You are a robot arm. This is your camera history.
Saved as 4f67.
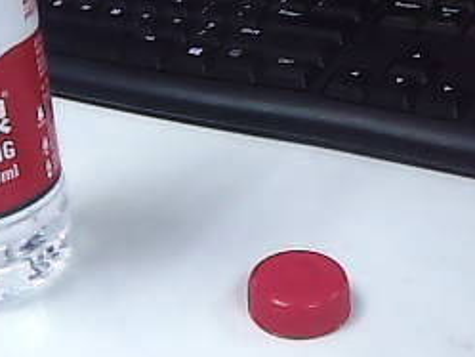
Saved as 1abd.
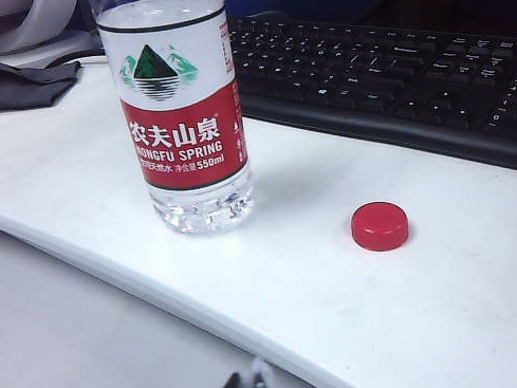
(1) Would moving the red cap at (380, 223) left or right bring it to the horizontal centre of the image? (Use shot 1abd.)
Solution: left
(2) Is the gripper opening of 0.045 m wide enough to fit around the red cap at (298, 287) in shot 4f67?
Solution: yes
